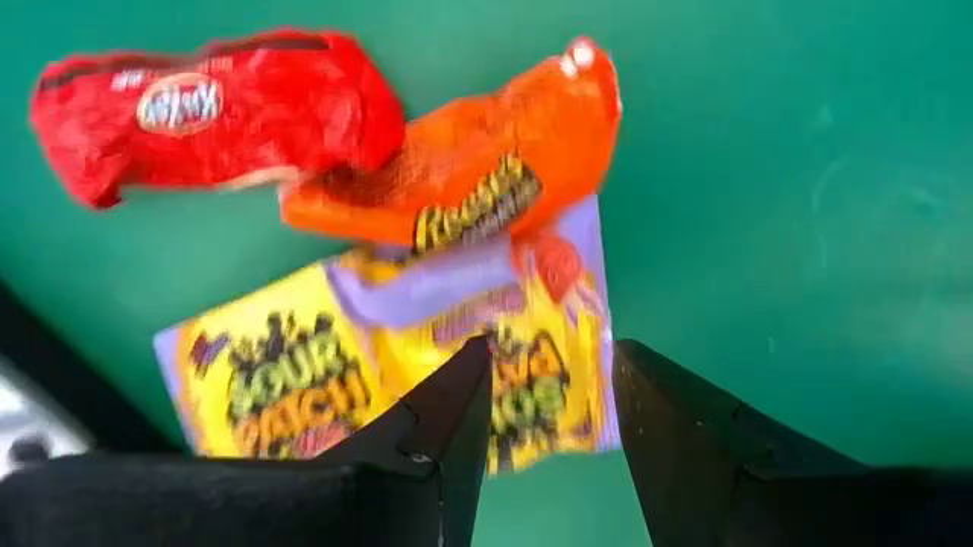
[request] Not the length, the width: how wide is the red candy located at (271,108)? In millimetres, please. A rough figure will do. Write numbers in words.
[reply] Thirty-one millimetres
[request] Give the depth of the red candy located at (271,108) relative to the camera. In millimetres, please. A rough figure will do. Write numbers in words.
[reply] One hundred ten millimetres
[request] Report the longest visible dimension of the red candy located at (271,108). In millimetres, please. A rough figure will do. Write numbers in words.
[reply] Eighty millimetres
